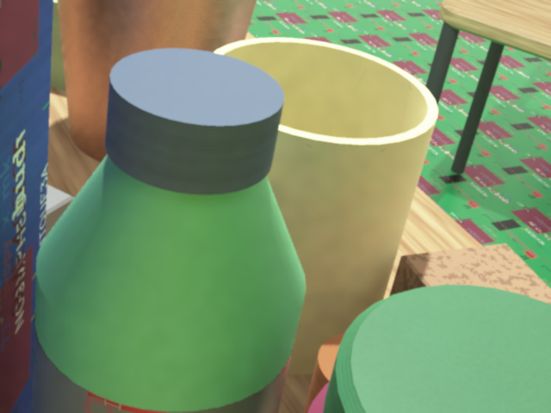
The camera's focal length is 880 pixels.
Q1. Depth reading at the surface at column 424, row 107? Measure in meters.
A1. 0.272 m

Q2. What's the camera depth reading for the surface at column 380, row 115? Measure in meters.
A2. 0.297 m

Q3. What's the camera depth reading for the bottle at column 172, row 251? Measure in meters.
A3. 0.149 m

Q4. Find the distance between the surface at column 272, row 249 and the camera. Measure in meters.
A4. 0.160 m

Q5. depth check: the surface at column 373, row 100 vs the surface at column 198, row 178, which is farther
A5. The surface at column 373, row 100

